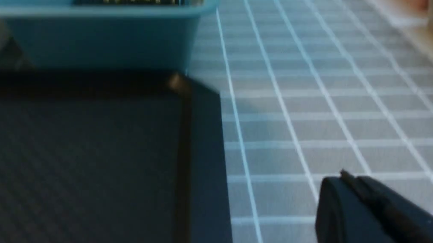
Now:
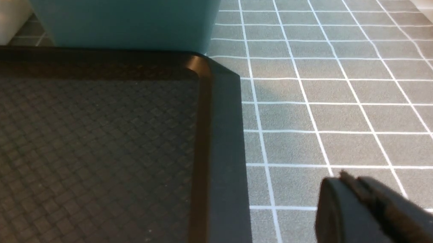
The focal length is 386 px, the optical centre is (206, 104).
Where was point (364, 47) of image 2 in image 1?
[340, 62]
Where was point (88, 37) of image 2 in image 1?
[69, 58]
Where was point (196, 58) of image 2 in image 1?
[176, 78]
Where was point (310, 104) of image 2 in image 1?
[290, 117]
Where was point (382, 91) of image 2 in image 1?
[360, 103]
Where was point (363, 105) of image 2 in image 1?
[341, 116]
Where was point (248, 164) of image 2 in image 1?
[230, 176]
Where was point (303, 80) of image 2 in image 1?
[283, 94]
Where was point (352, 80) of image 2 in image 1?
[330, 93]
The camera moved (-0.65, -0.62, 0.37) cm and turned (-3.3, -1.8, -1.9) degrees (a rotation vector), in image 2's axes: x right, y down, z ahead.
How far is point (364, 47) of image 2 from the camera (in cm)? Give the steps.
Same point in image 1: (340, 62)
Lens distortion: small
With the camera's turn undone = (340, 62) rotated by (3.3, 1.8, 1.9) degrees = (357, 43)
Parallax in x = 357 − 364 = -7 px, too small to triangulate
Depth by eye ≈ 45.8 cm
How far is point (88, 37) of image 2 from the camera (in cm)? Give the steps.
Same point in image 1: (69, 58)
Lens distortion: small
With the camera's turn undone = (69, 58) rotated by (3.3, 1.8, 1.9) degrees = (83, 32)
Parallax in x = 83 − 88 = -5 px, too small to triangulate
Depth by eye ≈ 41.2 cm
